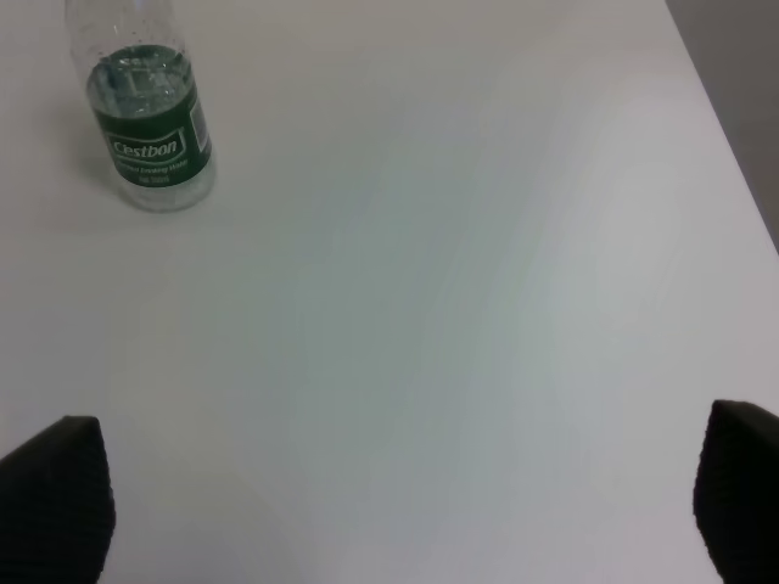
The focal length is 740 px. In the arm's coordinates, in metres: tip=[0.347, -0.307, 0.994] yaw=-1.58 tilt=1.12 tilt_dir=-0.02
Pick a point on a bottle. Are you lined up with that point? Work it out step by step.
Bottle: at (147, 122)
Where the gripper would land if it went straight down: below the image
Error right in the image ≈ -0.115 m
Error up in the image ≈ 0.263 m
Image right, in the arm's axes = (cos(yaw), sin(yaw)) = (cos(-1.58), sin(-1.58)) = (-0.009, -1.000)
Image up, in the arm's axes = (-sin(yaw), cos(yaw)) = (1.000, -0.009)
Move = error right × image right + error up × image up = -0.115 × (-0.009, -1.000) + 0.263 × (1.000, -0.009) = (0.264, 0.113) m
New position = tip + move = (0.347, -0.307) + (0.264, 0.113) = (0.611, -0.194) m
Length of the move = √(0.264² + 0.113²) = 0.287 m
Lined up (within 0.02 m)? 0.287 ≥ 0.02, so no
